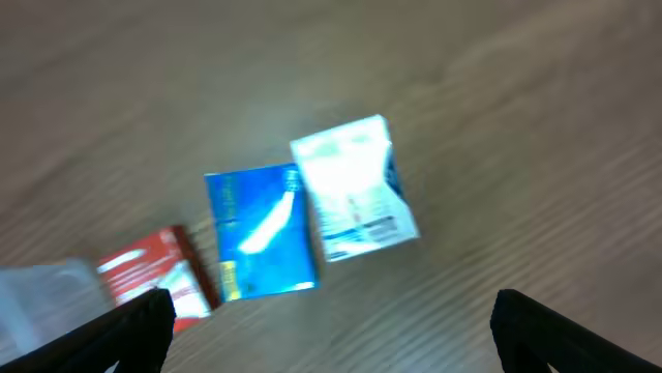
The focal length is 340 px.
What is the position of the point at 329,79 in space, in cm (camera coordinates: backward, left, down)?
(-33.2, -0.1, -10.5)

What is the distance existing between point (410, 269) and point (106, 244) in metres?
0.299

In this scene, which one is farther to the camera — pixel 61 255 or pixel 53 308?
pixel 61 255

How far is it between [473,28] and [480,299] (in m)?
0.267

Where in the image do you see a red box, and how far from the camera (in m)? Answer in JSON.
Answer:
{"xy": [155, 275], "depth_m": 0.297}

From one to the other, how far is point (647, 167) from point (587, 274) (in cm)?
12.0

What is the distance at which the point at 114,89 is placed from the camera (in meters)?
0.334

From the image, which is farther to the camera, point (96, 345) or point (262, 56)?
point (262, 56)

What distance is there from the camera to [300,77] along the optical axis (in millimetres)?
332

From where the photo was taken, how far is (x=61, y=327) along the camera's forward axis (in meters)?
0.294

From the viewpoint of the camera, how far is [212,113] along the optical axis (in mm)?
332

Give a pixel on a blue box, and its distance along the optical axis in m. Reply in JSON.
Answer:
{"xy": [262, 230], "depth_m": 0.298}

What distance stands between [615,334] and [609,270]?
2.36 inches

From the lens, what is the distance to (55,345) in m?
0.063

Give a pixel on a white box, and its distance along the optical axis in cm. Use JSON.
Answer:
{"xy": [353, 187], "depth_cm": 28.9}

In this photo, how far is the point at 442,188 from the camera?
32.7 centimetres

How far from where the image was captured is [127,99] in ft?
1.094

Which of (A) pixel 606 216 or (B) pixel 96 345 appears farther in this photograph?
(A) pixel 606 216

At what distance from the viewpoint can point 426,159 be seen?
12.91 inches

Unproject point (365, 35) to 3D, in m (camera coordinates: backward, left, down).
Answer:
(-0.333, -0.038, -0.149)
